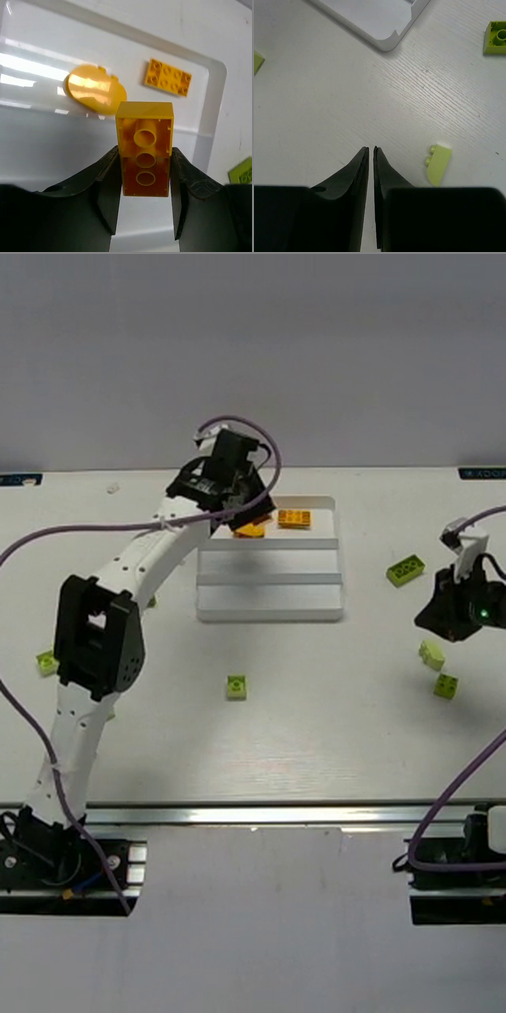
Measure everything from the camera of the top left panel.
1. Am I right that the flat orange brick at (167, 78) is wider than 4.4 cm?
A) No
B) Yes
A
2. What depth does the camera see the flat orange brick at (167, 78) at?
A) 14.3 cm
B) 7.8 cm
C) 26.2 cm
C
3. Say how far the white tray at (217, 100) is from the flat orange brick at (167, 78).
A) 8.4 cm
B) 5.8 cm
A
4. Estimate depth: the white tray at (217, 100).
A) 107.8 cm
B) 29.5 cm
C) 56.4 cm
B
